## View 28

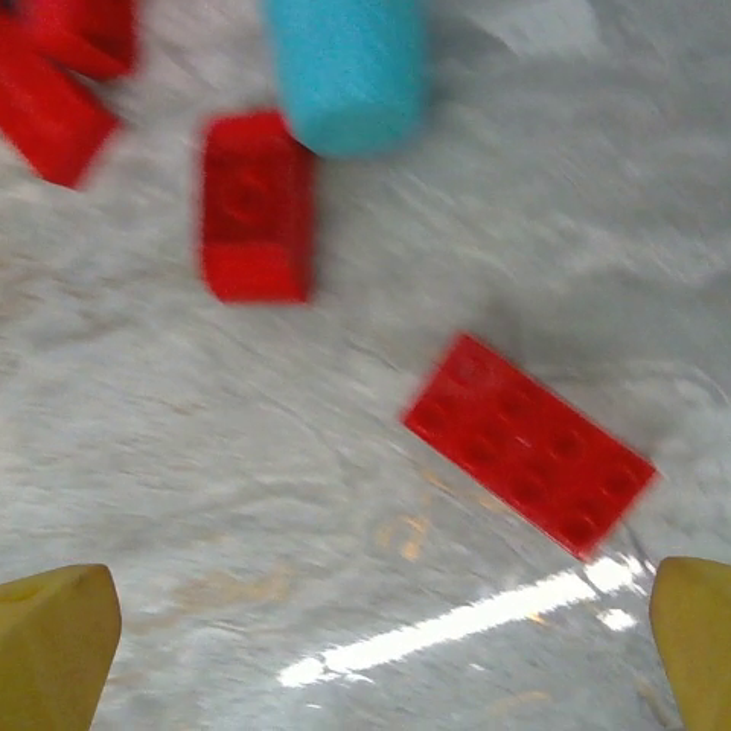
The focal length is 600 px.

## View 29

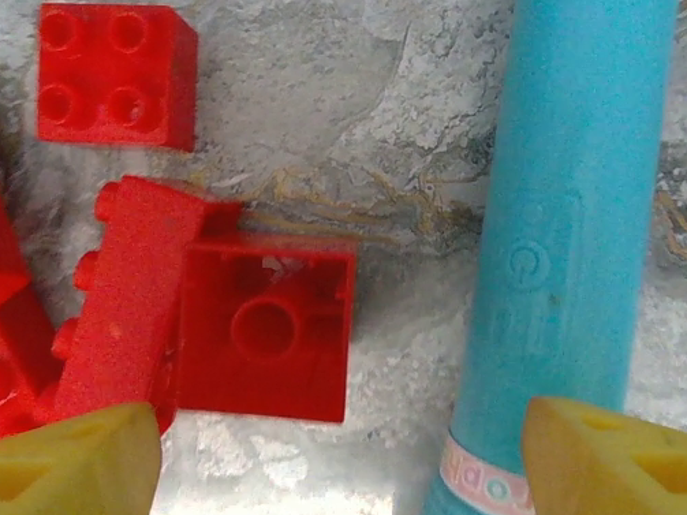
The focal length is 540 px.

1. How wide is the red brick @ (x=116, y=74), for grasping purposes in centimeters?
3.5 cm
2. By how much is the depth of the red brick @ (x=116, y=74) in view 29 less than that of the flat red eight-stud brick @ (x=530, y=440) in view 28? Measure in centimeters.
3.8 cm
